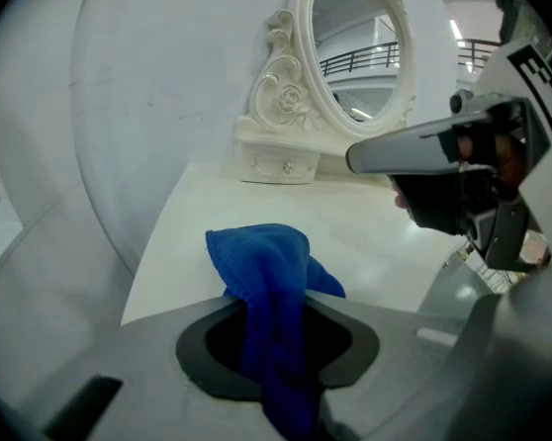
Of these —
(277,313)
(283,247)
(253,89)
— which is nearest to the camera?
(277,313)

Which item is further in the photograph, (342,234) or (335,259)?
(342,234)

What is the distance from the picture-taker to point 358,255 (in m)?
0.184

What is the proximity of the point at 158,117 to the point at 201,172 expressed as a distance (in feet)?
0.629

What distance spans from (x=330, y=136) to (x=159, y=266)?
51.1cm

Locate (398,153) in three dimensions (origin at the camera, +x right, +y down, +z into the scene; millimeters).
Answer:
(82, -45, 79)

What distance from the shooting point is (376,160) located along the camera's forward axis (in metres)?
0.093

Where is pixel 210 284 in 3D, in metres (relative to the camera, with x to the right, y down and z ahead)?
(-0.060, 0.058, 0.124)

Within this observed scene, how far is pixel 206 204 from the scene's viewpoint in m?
0.221

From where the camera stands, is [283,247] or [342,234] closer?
[283,247]

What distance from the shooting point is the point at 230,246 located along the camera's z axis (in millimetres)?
104

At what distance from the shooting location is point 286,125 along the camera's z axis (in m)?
0.352

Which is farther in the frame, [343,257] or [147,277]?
[343,257]

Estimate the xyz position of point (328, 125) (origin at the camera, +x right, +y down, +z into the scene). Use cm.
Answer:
(15.8, -28.4, 38.6)

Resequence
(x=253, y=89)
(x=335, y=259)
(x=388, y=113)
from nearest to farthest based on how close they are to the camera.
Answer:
1. (x=335, y=259)
2. (x=253, y=89)
3. (x=388, y=113)

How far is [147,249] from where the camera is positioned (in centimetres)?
13.3

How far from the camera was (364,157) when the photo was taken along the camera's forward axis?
0.329ft

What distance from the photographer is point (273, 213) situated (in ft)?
0.760

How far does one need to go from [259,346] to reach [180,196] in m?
0.243

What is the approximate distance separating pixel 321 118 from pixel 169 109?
403 mm

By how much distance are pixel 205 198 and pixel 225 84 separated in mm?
301

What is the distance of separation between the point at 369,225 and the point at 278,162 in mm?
213

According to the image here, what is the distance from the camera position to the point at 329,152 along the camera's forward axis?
303 mm
